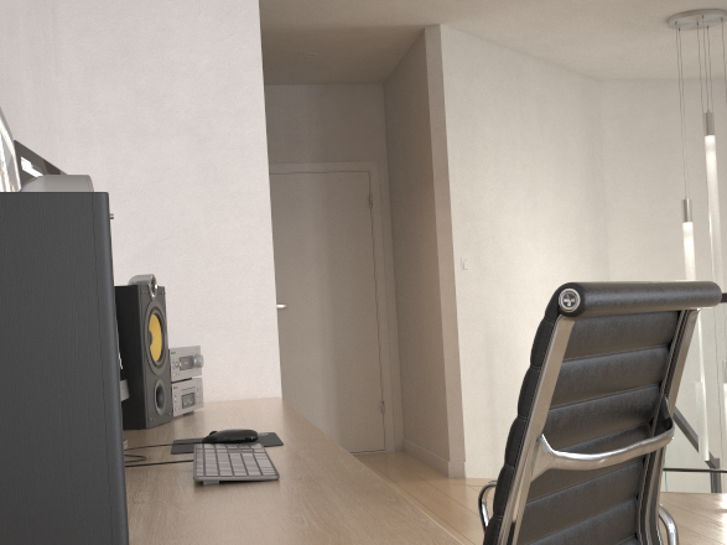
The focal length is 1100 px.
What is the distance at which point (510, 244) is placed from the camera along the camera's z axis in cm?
709

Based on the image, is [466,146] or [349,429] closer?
[466,146]

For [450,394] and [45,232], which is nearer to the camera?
[45,232]

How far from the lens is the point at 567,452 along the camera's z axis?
124cm

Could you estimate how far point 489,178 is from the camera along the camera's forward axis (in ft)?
22.7

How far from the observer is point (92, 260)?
865mm

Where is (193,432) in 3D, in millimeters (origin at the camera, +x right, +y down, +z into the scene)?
(-358, 340, 2333)

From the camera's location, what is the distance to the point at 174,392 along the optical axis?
2728 mm

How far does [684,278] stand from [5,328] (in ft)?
26.4

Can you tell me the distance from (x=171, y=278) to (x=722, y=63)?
589 cm

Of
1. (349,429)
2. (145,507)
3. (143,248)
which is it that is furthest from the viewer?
(349,429)

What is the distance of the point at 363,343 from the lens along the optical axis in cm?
801

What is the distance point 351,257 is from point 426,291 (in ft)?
3.96

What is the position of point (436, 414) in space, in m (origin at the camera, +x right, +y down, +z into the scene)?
(0.46, 0.89, 6.84)

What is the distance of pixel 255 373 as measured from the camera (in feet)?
11.0

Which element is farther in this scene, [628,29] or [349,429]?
[349,429]

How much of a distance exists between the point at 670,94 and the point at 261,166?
5856 mm

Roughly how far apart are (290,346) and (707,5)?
3.63m

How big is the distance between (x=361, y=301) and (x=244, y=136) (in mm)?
4710

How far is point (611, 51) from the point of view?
24.5 ft

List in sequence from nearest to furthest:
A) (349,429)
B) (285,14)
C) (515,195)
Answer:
(285,14) → (515,195) → (349,429)

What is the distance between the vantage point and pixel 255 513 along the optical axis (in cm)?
127

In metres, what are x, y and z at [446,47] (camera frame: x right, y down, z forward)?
(0.50, -1.34, 6.61)
